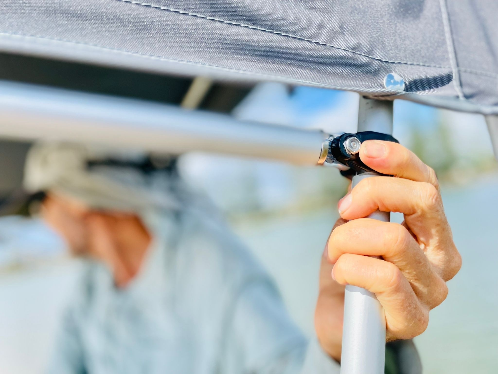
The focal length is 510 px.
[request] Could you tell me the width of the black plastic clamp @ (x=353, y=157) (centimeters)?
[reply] That'd be about 2.8 centimetres.
